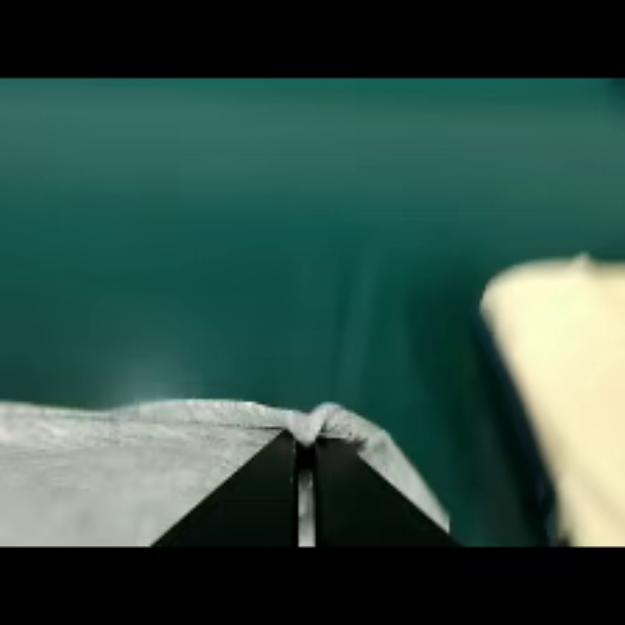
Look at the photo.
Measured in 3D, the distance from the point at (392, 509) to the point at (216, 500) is 0.033 m.
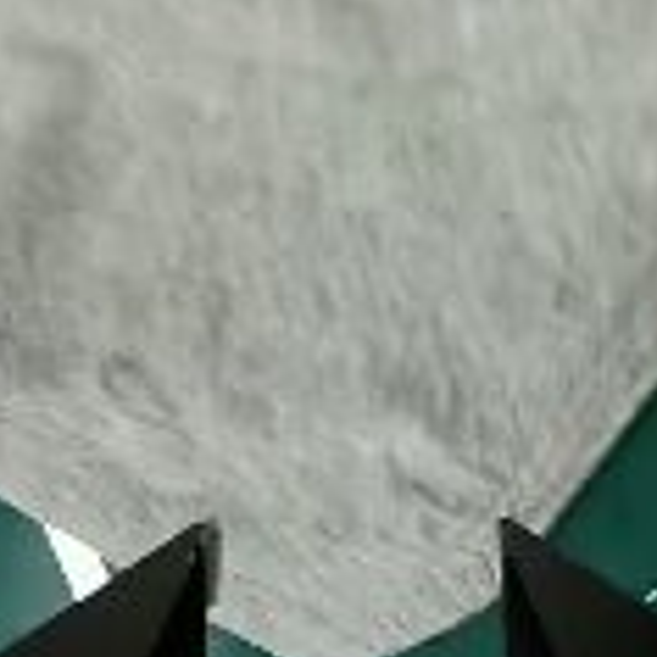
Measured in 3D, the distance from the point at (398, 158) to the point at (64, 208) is 0.082 m.
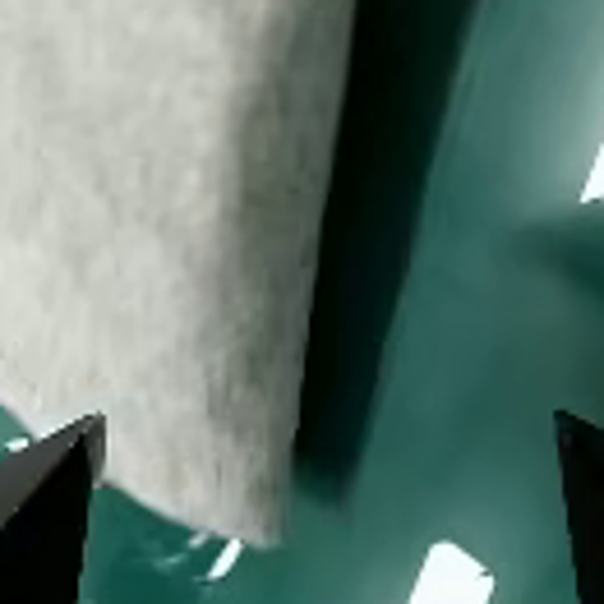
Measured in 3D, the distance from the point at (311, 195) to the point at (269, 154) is 0.011 m.
